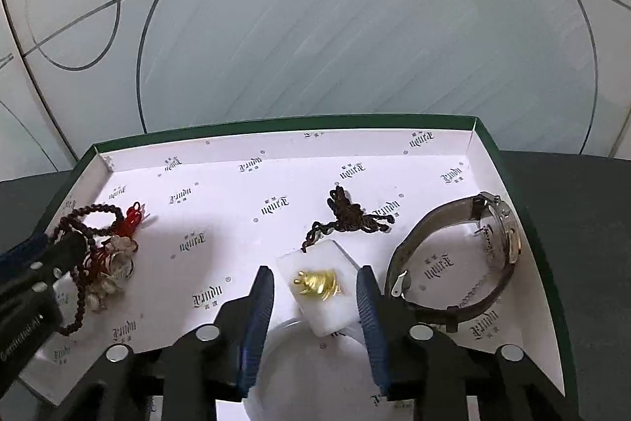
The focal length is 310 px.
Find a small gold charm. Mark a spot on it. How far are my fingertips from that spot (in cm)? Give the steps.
Where the fingertips would meet: at (319, 284), depth ≈ 12.9 cm
Small gold charm: at (316, 283), depth ≈ 14.3 cm
Ahead = object depth - fingertip depth = 14.3 - 12.9 = 1.4 cm
Right of the fingertips ≈ -0.1 cm
Down from the fingertips ≈ 0.3 cm
Distance = √(ahead² + right² + down²) = √(1.4² + (-0.1)² + 0.3²) = 1.4 cm
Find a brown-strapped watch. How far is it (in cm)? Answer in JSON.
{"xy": [479, 207], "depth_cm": 15.4}
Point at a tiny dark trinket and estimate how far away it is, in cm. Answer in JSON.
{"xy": [349, 216], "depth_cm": 18.1}
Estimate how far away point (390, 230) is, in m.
0.179
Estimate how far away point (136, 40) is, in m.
0.215
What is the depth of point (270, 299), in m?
0.107
